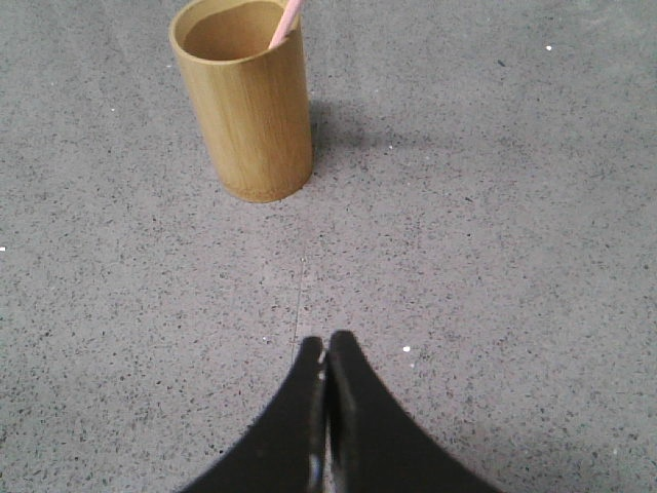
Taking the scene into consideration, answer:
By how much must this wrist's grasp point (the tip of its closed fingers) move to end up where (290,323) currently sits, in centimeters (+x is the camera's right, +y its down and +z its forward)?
(-2.6, 2.6, 21.7)

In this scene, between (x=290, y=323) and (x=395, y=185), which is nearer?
(x=290, y=323)

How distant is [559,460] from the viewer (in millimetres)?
278

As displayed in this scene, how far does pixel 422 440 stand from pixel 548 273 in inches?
12.09

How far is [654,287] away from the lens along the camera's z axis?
337 mm

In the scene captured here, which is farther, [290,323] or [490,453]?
[290,323]

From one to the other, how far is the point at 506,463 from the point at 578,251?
0.520 feet

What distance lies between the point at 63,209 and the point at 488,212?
0.33 metres

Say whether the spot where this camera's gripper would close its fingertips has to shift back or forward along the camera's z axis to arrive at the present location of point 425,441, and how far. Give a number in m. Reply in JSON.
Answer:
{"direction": "back", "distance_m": 0.044}

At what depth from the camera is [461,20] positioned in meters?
0.53

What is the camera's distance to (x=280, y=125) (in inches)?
13.36

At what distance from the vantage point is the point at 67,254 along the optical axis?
37.5 centimetres

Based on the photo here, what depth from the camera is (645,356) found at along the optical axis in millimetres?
310

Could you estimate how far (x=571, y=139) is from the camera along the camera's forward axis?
16.57 inches

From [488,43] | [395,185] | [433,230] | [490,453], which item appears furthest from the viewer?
[488,43]

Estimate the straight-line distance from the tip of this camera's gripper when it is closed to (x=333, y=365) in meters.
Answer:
0.02

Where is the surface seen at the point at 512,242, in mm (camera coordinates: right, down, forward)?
(134, 6, 363)

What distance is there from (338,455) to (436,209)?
309 millimetres

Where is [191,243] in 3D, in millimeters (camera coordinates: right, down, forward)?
(-99, 7, 375)

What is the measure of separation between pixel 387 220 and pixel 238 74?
0.15 metres

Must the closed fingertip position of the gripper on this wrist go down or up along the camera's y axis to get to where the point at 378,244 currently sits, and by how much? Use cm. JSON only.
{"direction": "up", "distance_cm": 2.4}

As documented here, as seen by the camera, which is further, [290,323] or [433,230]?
[433,230]

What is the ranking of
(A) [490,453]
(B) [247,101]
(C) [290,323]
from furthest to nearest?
(C) [290,323] → (B) [247,101] → (A) [490,453]

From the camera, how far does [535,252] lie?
358 millimetres

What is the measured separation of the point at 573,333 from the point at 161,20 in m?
0.50

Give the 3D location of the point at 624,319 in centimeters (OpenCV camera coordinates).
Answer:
(19.0, 5.4, 32.4)

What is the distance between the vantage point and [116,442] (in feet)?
0.97
